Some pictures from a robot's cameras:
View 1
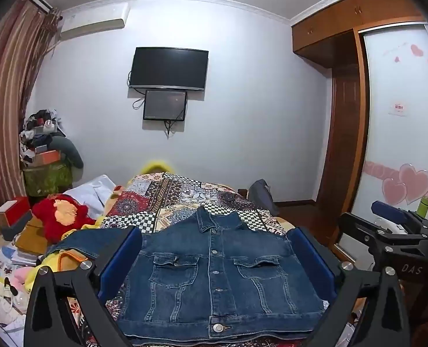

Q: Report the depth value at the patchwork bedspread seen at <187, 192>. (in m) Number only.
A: 0.97
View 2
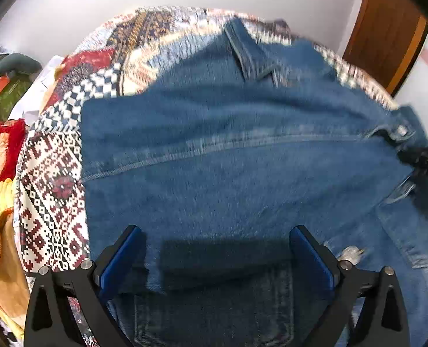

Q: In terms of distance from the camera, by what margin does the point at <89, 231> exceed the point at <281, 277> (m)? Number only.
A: 0.03
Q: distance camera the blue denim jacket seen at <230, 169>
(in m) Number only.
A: 0.14
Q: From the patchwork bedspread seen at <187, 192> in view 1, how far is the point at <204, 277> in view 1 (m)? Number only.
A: 0.62
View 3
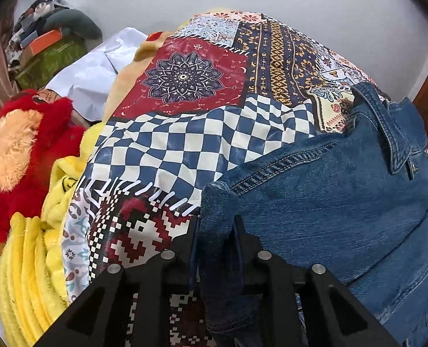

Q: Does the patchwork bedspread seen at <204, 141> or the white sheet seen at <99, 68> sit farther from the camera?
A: white sheet
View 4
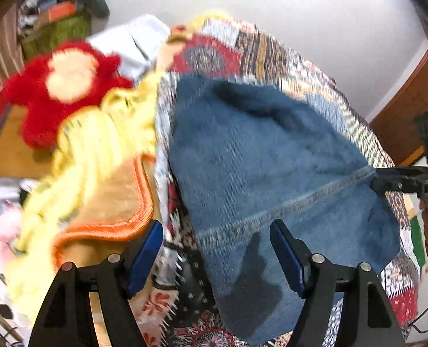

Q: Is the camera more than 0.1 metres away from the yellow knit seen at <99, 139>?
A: Yes
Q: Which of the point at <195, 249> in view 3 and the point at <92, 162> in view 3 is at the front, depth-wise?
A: point at <195, 249> in view 3
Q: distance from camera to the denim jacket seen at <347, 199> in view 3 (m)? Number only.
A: 0.11
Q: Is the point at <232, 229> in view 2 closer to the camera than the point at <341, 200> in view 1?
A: Yes
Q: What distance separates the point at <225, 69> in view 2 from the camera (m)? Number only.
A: 0.19
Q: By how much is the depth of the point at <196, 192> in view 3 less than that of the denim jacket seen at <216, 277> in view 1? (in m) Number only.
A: 0.25
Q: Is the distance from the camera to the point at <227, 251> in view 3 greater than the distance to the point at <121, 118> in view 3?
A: No
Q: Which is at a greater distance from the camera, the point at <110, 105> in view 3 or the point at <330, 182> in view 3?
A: point at <110, 105> in view 3
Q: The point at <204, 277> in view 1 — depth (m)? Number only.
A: 0.38
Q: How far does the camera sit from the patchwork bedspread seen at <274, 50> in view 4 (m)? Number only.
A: 0.46
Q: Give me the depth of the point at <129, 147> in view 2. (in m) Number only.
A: 0.15
